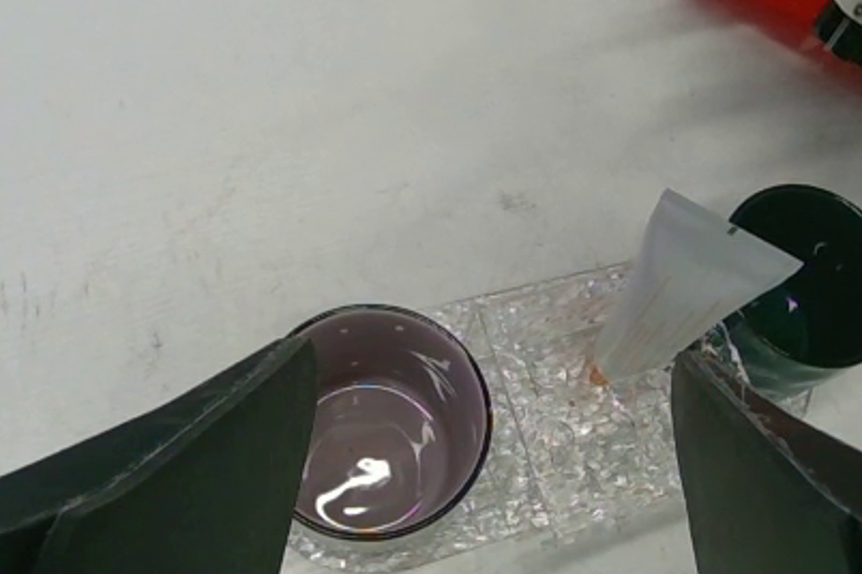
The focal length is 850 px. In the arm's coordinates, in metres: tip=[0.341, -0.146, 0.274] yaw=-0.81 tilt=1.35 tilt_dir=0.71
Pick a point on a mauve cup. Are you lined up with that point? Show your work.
Mauve cup: at (402, 425)
Spot straight below the gripper: (414, 522)
Gap right in the picture ≈ -0.003 m
Gap up in the picture ≈ 0.055 m
Picture right, in the arm's axes = (cos(yaw), sin(yaw)) = (cos(-0.81), sin(-0.81)) = (0.689, -0.724)
Picture up, in the arm's axes = (-sin(yaw), cos(yaw)) = (0.724, 0.689)
Move = gap right * picture right + gap up * picture up = -0.003 * (0.689, -0.724) + 0.055 * (0.724, 0.689) = (0.038, 0.040) m
Goal = tip + move = (0.341, -0.146) + (0.038, 0.040) = (0.379, -0.106) m
Distance to move = sqrt(0.038^2 + 0.040^2) = 0.055 m
Lined up (within 0.02 m)? 0.055 >= 0.02, so no
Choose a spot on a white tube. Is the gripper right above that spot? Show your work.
White tube: at (702, 268)
Spot straight below the gripper: (414, 522)
Gap right in the picture ≈ 0.087 m
Gap up in the picture ≈ 0.077 m
Picture right, in the arm's axes = (cos(yaw), sin(yaw)) = (cos(-0.81), sin(-0.81)) = (0.689, -0.724)
Picture up, in the arm's axes = (-sin(yaw), cos(yaw)) = (0.724, 0.689)
Move = gap right * picture right + gap up * picture up = 0.087 * (0.689, -0.724) + 0.077 * (0.724, 0.689) = (0.116, -0.010) m
Goal = tip + move = (0.341, -0.146) + (0.116, -0.010) = (0.457, -0.156) m
Distance to move = sqrt(0.116^2 + (-0.010)^2) = 0.116 m
Lined up (within 0.02 m)? 0.116 >= 0.02, so no
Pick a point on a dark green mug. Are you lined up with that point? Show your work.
Dark green mug: at (835, 313)
Spot straight below the gripper: (414, 522)
Gap right in the picture ≈ 0.204 m
Gap up in the picture ≈ 0.116 m
Picture right, in the arm's axes = (cos(yaw), sin(yaw)) = (cos(-0.81), sin(-0.81)) = (0.689, -0.724)
Picture up, in the arm's axes = (-sin(yaw), cos(yaw)) = (0.724, 0.689)
Move = gap right * picture right + gap up * picture up = 0.204 * (0.689, -0.724) + 0.116 * (0.724, 0.689) = (0.225, -0.068) m
Goal = tip + move = (0.341, -0.146) + (0.225, -0.068) = (0.566, -0.214) m
Distance to move = sqrt(0.225^2 + (-0.068)^2) = 0.235 m
Lined up (within 0.02 m)? 0.235 >= 0.02, so no
